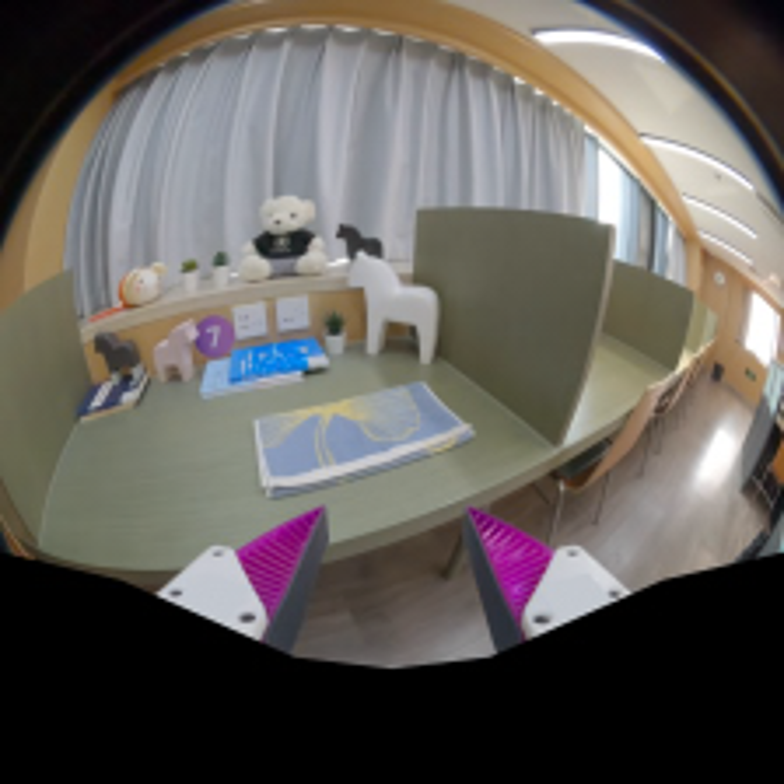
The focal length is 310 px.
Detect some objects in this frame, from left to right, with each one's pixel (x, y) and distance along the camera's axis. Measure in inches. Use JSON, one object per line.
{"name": "pink horse figurine", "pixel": [173, 358], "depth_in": 24.3}
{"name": "small potted plant", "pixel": [190, 271], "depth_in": 27.5}
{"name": "purple round sign", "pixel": [215, 334], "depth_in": 27.8}
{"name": "small potted plant", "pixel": [222, 267], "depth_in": 27.9}
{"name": "white teddy bear", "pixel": [285, 246], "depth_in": 29.3}
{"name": "blue book", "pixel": [288, 355], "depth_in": 28.7}
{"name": "small potted plant", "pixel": [334, 323], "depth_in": 30.9}
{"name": "black horse figurine", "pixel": [351, 236], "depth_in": 32.0}
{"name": "white horse figurine", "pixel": [386, 299], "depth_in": 28.9}
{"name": "wooden chair", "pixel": [589, 467], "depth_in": 34.2}

